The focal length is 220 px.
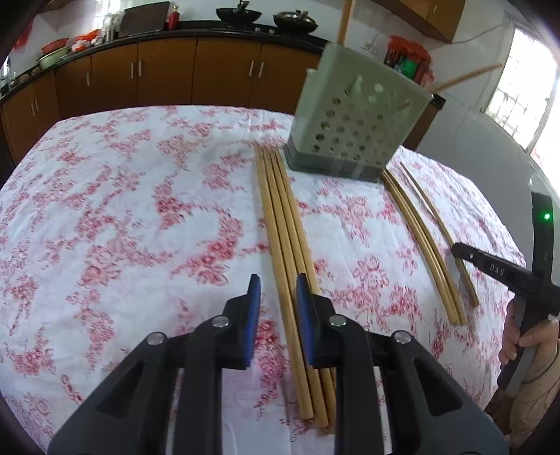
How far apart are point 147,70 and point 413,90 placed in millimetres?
1437

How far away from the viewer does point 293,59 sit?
1006mm

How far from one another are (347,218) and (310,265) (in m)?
0.077

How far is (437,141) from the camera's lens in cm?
139.2

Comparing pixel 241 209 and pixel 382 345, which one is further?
pixel 241 209

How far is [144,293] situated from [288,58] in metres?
1.396

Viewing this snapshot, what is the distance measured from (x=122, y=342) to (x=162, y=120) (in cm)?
28.2

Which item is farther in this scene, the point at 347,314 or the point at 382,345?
the point at 347,314

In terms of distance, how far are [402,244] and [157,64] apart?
147.3 centimetres

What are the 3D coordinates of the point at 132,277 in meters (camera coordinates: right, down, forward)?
(-0.098, 0.033, 0.117)

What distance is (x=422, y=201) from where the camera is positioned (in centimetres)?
28.1

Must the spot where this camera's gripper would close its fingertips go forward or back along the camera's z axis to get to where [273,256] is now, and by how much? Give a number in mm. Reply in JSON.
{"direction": "forward", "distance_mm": 24}

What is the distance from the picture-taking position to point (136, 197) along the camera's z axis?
0.157m

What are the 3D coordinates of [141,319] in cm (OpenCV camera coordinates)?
(-8.4, 5.5, 10.3)

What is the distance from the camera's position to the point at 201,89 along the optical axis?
42.33 inches

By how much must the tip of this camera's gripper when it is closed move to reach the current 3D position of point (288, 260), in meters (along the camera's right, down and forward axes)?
(0.007, -0.012, 0.021)

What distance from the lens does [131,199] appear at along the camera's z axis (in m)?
0.154

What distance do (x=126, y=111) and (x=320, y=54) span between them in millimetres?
1256

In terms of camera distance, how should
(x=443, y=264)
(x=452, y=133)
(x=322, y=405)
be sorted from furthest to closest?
(x=452, y=133)
(x=443, y=264)
(x=322, y=405)

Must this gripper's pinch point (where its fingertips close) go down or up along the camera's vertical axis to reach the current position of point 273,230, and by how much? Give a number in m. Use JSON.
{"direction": "up", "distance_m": 0.033}

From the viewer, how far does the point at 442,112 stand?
1268 millimetres

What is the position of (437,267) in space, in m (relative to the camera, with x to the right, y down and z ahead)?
(0.177, 0.043, 0.189)

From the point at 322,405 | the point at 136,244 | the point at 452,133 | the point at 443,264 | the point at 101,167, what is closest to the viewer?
the point at 322,405

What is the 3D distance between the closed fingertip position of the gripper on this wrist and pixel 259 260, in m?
0.028

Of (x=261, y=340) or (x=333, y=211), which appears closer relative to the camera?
(x=261, y=340)

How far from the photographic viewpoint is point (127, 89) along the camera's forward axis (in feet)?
2.962

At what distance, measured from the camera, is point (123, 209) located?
0.146 meters
